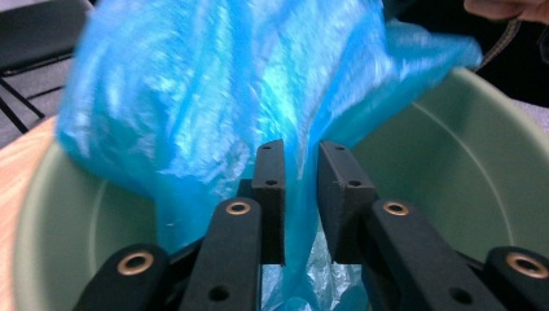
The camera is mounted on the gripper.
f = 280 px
Query: Compute the depth of the surface at (168, 115) in camera coordinates. Round it. Answer in a sentence.
Result: Its depth is about 11 cm.
Query: Is the bin at pixel (447, 156) at less than 30 cm from the camera?
Result: yes
Query: Tell me the distance from the viewpoint to the surface at (80, 184). Round it. Tell me briefly.
Result: Approximately 13 cm.
Query: Please determine whether the surface at (376, 144) is closer to the camera than the surface at (53, 105).
Result: yes
Query: what's the real distance the surface at (18, 113) to the bin at pixel (447, 156)
Round it. Tell me briefly.
Result: Roughly 172 cm.
Query: What is the Euclidean distance between the surface at (80, 184) and the surface at (168, 115)? Round it. Tell me briefly.
Result: Somewhere around 5 cm.
